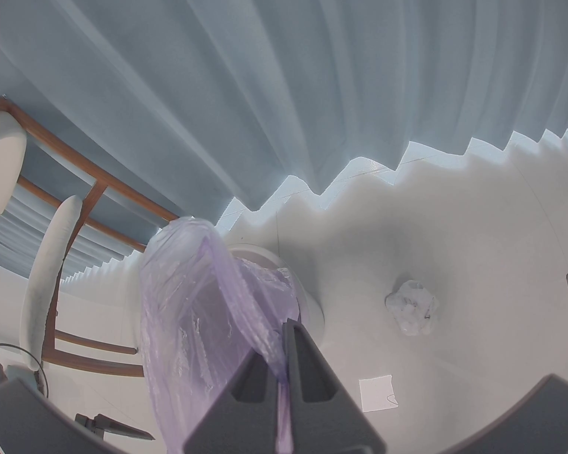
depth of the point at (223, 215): 27 in.
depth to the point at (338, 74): 13 in.
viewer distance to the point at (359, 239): 18 in.
